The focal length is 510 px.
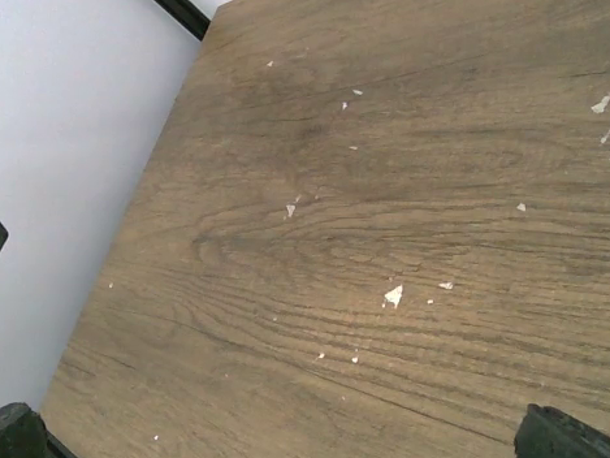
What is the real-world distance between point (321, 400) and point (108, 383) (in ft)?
1.056

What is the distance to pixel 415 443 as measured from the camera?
33.7 centimetres

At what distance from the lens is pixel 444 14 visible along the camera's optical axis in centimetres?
50.3

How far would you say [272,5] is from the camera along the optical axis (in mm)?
737

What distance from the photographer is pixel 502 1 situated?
0.463 meters

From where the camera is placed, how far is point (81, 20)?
29.94 inches

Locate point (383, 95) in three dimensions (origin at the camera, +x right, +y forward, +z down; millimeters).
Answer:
(76, 508, -130)

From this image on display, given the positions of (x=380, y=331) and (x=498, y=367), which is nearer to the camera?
(x=498, y=367)

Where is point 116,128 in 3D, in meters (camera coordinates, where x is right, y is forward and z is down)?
(-0.304, 0.807, -0.162)

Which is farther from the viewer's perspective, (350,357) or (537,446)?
(350,357)

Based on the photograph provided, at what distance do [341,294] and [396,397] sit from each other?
0.101 m

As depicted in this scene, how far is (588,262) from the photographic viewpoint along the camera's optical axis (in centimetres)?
32.2

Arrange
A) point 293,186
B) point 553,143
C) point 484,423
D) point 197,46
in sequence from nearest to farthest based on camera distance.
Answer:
point 484,423
point 553,143
point 293,186
point 197,46

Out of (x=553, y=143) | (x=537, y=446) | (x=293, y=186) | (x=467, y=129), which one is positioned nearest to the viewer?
(x=537, y=446)

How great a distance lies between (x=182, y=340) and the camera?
536 millimetres

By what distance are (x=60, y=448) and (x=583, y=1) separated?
2.292 ft

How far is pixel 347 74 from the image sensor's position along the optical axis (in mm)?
557

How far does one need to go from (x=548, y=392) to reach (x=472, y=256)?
10.5 centimetres

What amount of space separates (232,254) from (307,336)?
0.155m

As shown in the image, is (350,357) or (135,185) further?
(135,185)

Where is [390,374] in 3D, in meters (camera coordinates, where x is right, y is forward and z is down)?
(0.063, 0.371, 0.106)

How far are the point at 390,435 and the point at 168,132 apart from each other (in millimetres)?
586

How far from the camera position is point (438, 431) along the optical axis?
1.086 feet
